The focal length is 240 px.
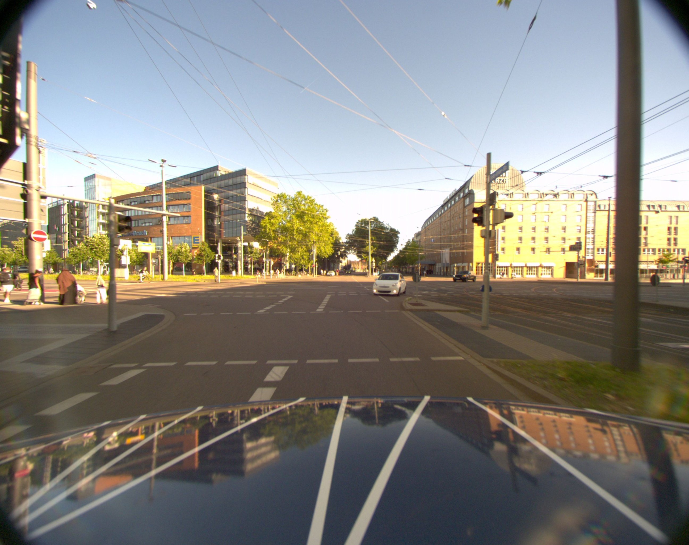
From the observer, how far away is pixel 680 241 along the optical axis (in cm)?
6229

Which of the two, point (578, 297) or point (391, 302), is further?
point (578, 297)

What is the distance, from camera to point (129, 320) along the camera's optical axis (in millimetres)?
8774

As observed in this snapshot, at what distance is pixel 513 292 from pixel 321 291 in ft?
46.6

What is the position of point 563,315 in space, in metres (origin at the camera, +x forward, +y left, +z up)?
(9.10, -8.18, -1.51)

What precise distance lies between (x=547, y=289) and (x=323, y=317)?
68.6 ft

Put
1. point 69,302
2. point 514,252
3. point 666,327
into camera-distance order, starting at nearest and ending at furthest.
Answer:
point 666,327 < point 69,302 < point 514,252

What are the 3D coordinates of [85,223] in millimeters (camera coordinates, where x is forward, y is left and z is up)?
(78256, 84053, 16837)

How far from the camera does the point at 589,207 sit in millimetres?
61892

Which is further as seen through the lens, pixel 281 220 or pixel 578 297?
pixel 281 220

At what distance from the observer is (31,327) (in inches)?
285

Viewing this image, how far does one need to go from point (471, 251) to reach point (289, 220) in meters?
47.0

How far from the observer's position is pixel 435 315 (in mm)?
8627

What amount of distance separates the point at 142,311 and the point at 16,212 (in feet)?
26.4

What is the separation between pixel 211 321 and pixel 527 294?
18535 millimetres

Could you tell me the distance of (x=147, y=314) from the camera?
983 cm

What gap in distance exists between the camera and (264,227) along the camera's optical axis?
55.2 metres

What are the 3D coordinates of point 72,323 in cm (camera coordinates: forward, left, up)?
(784, 887, -158)

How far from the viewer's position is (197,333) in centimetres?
686

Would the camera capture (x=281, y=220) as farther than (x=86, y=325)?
Yes

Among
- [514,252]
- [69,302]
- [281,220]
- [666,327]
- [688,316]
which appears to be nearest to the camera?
[666,327]

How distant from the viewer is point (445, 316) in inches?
333

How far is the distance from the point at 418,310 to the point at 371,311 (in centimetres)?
178
